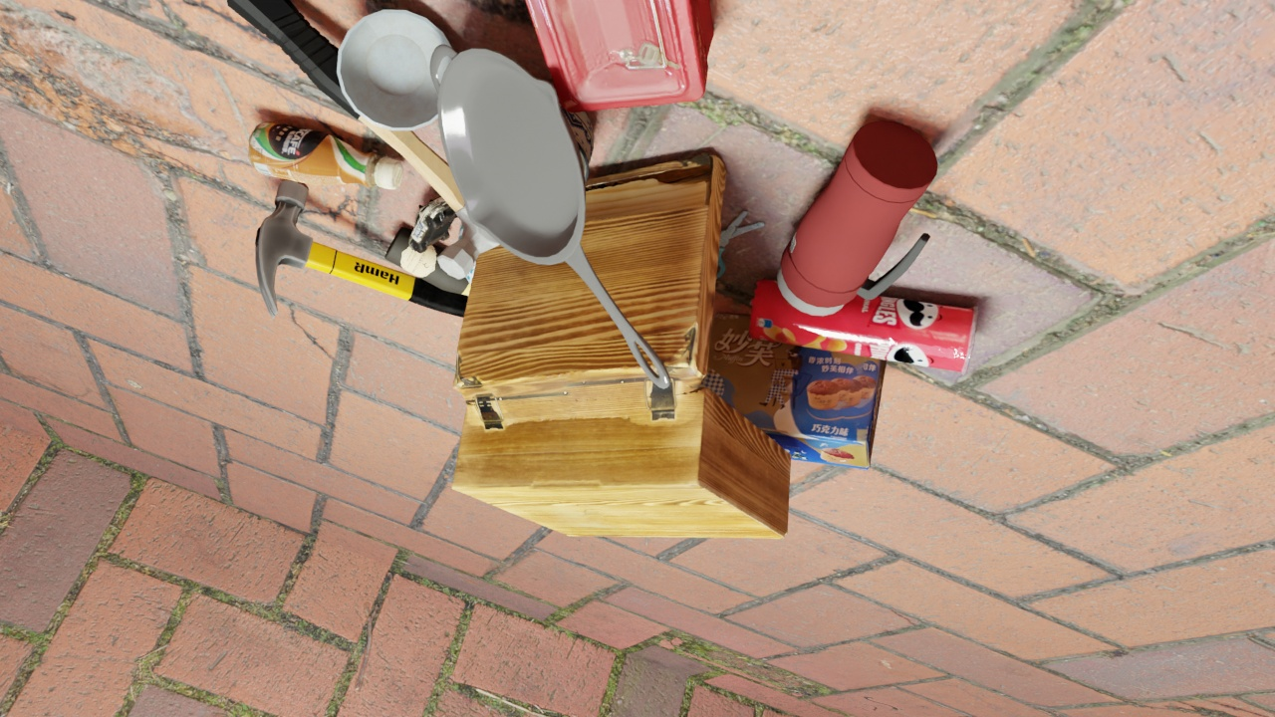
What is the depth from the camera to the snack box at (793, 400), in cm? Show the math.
Edges: (709, 366), (875, 424)
Real size parallel to the image plane ≈ 20.4 cm
Apparent size = √((875 - 709)² + (424 - 366)²) = 176 px
Focal length ≈ 910 px
Depth = focal length × real size / apparent size = 910 × 20.4 / 176 = 105.5 cm
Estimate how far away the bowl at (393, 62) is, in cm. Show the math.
Edges: (393, 9), (393, 130)
Real size parallel to the image plane ≈ 11.1 cm
Apparent size = 130 - 9 = 121 px
Depth = focal length × real size / apparent size = 910 × 11.1 / 121 = 83.5 cm
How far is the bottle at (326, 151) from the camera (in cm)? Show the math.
Edges: (248, 148), (403, 169)
Real size parallel to the image plane ≈ 17.2 cm
Apparent size = √((403 - 248)² + (169 - 148)²) = 156 px
Depth = focal length × real size / apparent size = 910 × 17.2 / 156 = 100.3 cm
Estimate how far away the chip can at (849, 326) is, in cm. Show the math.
Edges: (752, 307), (972, 341)
Real size parallel to the image plane ≈ 24.0 cm
Apparent size = √((972 - 752)² + (341 - 307)²) = 223 px
Depth = focal length × real size / apparent size = 910 × 24.0 / 223 = 97.9 cm
